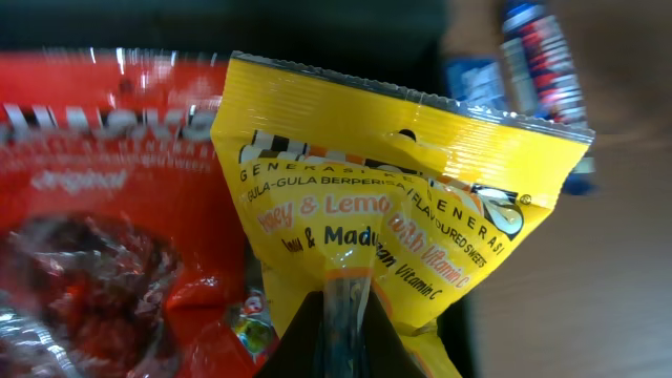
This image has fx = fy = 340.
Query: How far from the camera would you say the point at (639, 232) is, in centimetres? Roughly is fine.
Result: Looks like 26 centimetres.
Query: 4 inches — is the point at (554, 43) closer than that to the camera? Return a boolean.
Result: False
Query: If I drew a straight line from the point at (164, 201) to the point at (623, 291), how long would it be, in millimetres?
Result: Straight line: 313 millimetres.
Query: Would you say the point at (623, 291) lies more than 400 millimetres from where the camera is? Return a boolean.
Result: False
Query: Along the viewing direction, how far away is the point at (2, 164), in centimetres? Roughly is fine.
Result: Around 15 centimetres.
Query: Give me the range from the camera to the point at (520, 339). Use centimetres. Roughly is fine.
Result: It's 22 centimetres away.
